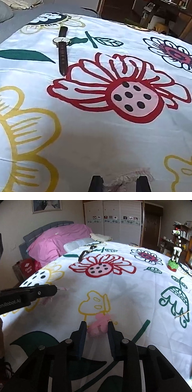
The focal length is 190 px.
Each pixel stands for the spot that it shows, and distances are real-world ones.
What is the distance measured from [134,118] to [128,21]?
3.00 metres

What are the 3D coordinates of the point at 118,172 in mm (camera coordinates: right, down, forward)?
(19, 64, 154)

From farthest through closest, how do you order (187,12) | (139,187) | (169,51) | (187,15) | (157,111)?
(187,12)
(187,15)
(169,51)
(157,111)
(139,187)

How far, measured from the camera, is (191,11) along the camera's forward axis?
6.469 feet

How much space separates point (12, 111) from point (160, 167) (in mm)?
157

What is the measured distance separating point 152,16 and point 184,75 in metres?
2.70

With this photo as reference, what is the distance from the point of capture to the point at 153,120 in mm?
214

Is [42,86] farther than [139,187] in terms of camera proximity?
Yes

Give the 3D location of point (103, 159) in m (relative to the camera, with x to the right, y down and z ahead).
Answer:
(0.006, 0.055, 0.162)

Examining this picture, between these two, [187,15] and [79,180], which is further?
[187,15]

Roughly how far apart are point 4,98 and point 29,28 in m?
0.23

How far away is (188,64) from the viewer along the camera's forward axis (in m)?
0.38

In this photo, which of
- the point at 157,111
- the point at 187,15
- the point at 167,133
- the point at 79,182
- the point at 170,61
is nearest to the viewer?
the point at 79,182

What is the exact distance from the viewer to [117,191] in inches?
4.99

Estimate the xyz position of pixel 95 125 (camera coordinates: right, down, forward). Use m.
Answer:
(0.000, 0.029, 0.193)

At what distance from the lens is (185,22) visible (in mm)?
1627

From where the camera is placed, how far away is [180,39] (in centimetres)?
170.8

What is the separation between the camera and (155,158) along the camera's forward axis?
0.17 metres

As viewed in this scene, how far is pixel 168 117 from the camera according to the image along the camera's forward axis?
22.3cm

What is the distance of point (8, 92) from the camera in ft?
0.69

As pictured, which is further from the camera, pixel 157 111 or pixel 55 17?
pixel 55 17

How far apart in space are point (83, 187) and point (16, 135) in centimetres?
7.8

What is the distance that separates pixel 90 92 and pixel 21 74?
9.5 cm
